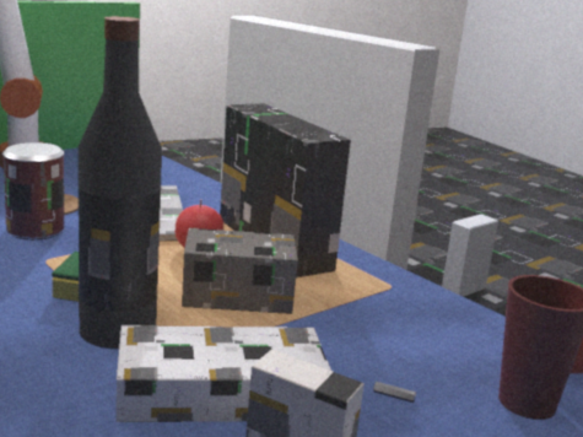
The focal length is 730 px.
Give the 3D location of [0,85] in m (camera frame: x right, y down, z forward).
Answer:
(-0.488, -0.223, 1.189)

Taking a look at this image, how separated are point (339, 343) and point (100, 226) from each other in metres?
0.265

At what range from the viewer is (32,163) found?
868 mm

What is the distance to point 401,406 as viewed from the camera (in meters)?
0.648

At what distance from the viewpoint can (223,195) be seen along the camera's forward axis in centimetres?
101.1

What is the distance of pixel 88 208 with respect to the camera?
641 mm

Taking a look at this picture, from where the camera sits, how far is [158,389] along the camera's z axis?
1.898ft

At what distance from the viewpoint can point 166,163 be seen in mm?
1274

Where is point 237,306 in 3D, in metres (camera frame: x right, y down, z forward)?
(-0.058, 0.093, 0.778)

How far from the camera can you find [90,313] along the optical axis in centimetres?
67.6

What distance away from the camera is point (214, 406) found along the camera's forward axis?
0.592 meters

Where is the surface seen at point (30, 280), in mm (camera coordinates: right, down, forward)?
(-292, 70, 801)

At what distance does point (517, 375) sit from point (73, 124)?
93.1cm

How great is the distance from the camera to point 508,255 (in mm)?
2839

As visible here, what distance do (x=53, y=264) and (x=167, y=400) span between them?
329mm
